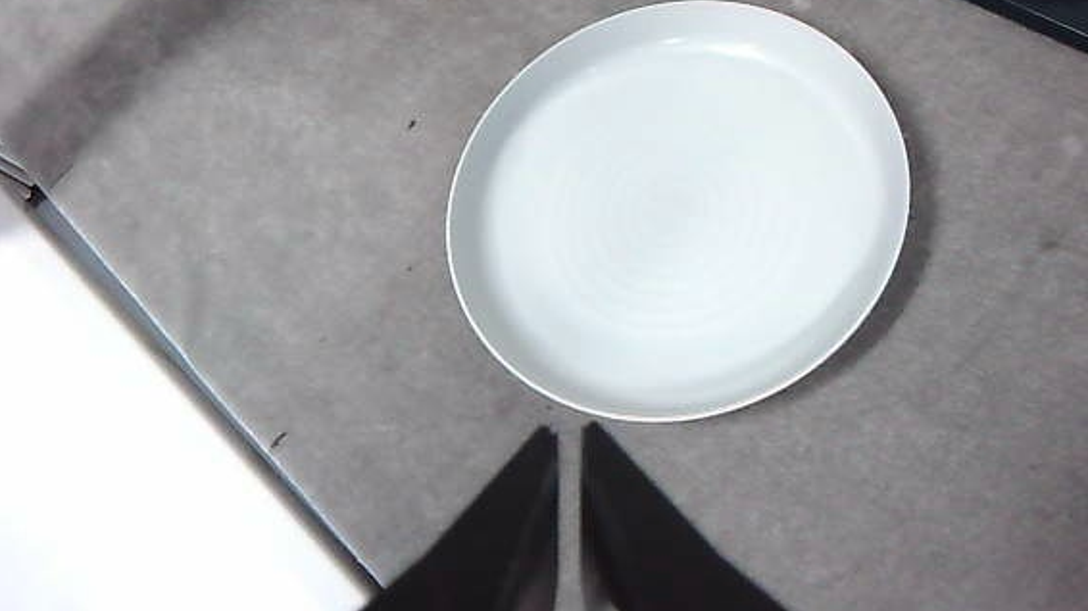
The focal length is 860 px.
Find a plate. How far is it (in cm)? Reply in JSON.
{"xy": [493, 306], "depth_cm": 35.6}
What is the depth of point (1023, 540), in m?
0.279
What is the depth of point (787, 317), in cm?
32.5
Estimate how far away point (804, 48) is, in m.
0.356
